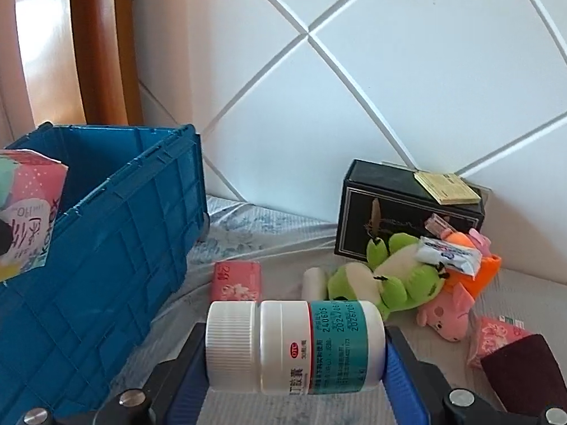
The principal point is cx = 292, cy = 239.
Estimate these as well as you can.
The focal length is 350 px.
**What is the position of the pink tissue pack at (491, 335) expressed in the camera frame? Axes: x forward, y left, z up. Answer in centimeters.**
(51.0, -34.1, -15.9)

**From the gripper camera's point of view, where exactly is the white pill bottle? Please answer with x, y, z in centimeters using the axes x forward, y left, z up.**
(10.4, 0.7, -3.3)

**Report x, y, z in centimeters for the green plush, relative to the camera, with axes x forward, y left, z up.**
(50.3, -15.3, -5.9)

